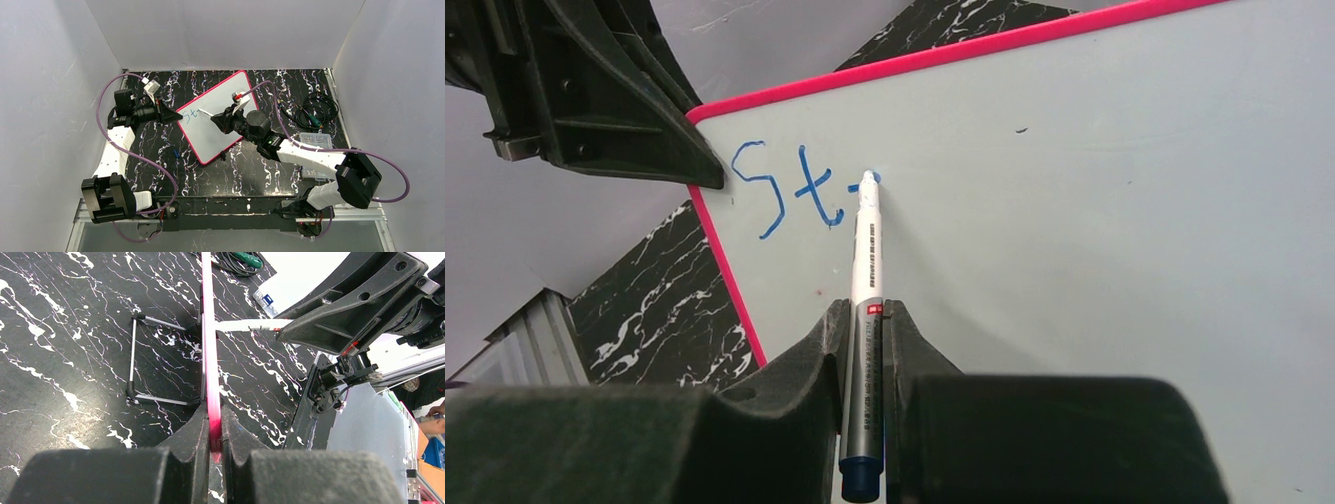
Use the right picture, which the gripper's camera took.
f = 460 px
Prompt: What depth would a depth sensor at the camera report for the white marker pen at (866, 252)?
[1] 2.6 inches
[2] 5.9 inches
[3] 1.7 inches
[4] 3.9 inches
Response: 2

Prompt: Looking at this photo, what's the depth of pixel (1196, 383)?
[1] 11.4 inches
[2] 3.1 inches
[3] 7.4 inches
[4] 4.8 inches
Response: 3

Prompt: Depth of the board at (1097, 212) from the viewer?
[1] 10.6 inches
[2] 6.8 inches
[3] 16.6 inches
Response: 2

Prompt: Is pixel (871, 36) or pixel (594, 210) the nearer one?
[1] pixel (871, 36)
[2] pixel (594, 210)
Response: 2

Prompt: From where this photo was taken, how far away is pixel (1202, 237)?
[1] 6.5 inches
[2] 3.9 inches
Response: 1

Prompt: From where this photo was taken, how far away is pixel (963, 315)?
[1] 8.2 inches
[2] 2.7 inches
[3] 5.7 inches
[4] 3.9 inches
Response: 1

